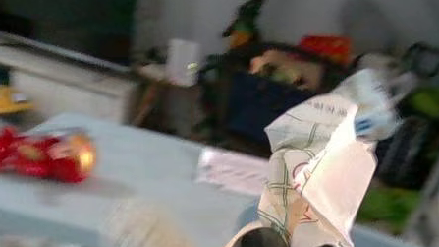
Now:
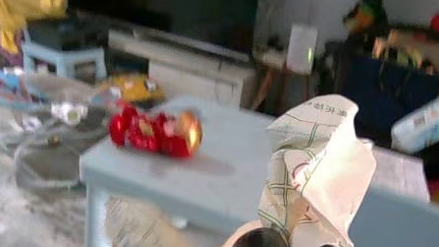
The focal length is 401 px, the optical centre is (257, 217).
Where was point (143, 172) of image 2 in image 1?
[34, 201]
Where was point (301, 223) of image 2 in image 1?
moved
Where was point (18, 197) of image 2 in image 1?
out of view
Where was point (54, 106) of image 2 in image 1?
out of view
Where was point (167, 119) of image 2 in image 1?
[53, 140]
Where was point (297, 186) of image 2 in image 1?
moved
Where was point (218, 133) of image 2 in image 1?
[111, 153]
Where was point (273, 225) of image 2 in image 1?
on the gripper
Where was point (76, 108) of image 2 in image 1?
out of view
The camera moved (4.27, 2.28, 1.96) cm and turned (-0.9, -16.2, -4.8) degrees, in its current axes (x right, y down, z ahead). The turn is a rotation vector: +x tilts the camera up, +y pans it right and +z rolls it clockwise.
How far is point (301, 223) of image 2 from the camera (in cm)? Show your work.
Match in image 1: it moved, so can't triangulate
Depth by eye ≈ 9.8 cm
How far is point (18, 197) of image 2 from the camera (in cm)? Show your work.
Match in image 1: out of view, so can't triangulate
Depth by eye ≈ 139.6 cm
